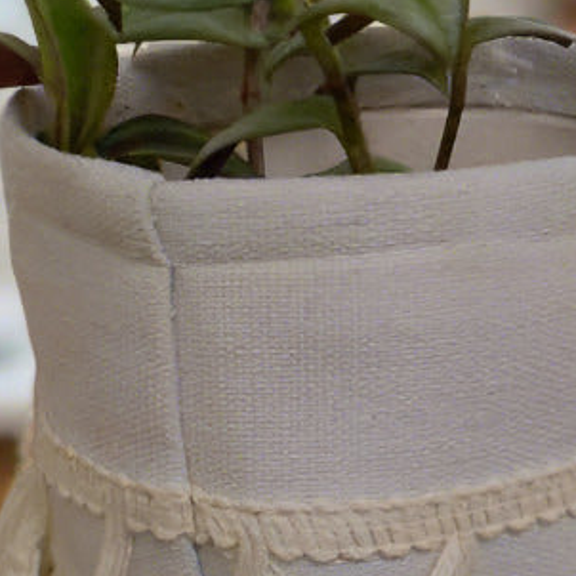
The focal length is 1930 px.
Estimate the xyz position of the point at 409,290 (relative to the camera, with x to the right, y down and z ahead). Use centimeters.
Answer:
(3, 0, 48)

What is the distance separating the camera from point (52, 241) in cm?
52

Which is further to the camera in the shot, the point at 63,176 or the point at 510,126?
the point at 510,126

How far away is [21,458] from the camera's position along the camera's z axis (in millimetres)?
609

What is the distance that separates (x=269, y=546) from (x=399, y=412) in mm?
49

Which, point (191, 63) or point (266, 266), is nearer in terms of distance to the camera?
point (266, 266)

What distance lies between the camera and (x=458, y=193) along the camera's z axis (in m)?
0.47

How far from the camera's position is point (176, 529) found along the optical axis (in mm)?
504

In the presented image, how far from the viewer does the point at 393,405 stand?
0.49 meters

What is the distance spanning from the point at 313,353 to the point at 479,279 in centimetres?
5

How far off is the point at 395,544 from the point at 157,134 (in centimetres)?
14

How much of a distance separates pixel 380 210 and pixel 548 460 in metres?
0.09

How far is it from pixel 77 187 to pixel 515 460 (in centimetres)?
13

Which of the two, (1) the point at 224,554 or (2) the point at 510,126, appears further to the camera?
(2) the point at 510,126

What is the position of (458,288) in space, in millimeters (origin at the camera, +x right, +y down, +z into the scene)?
(42, 0, 479)

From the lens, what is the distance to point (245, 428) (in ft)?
1.60

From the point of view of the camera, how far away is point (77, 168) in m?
0.50

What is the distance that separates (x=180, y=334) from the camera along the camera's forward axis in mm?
486

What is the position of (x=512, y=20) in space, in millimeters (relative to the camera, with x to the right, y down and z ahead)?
(62, -75, 538)

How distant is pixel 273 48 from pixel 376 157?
65mm

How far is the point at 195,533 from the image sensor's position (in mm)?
504
